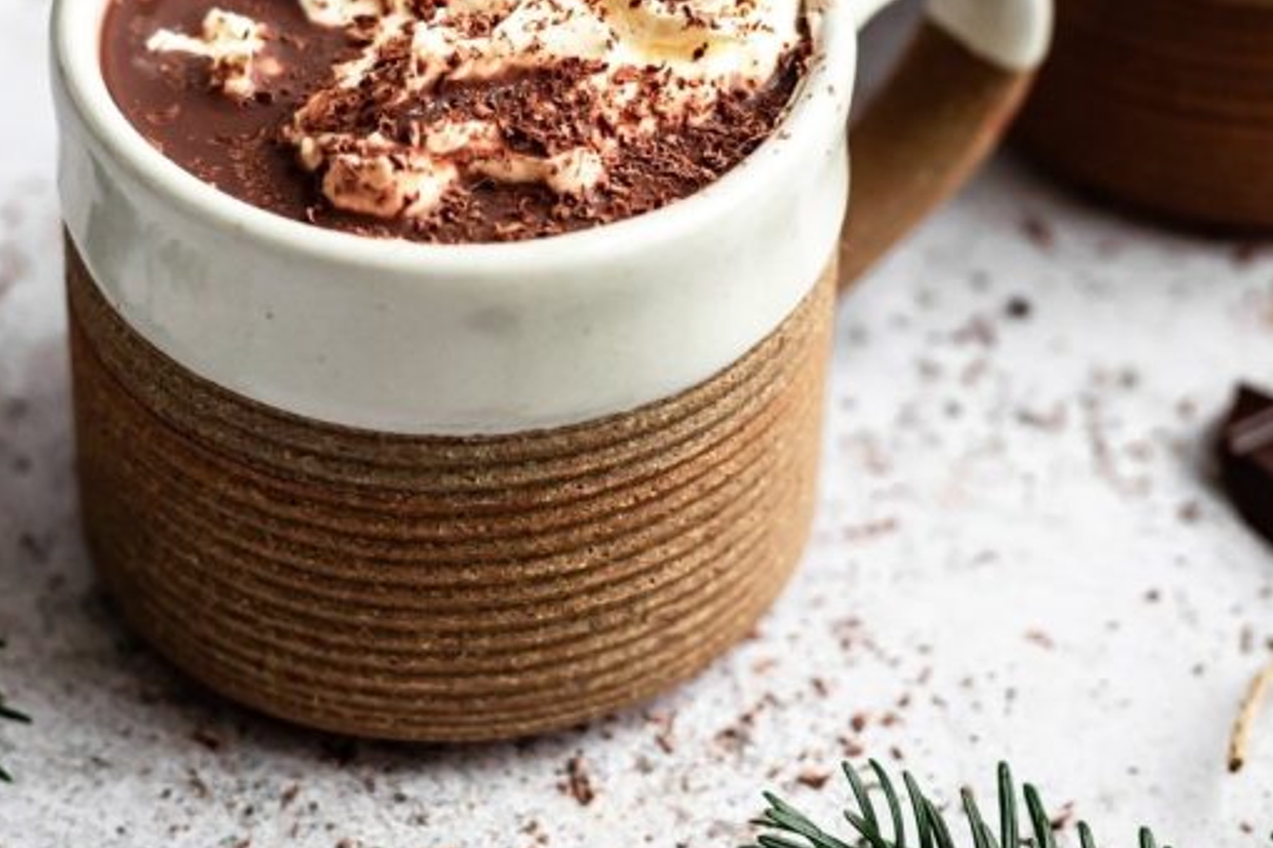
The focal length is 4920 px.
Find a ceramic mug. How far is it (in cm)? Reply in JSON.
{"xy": [505, 370], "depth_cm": 51.4}
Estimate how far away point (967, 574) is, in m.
0.59
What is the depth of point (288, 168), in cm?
52.3
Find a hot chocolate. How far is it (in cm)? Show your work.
Location: (463, 46)
Edges: (103, 63), (804, 31)
Size in pixels = sqrt((804 - 103)^2 + (63 - 31)^2) = 702 px
Real size ≈ 7.7 cm
Distance from the camera = focal length * real size / size in pixels = 4920 * 7.7 / 702 = 54.0 cm
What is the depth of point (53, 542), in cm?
58.0
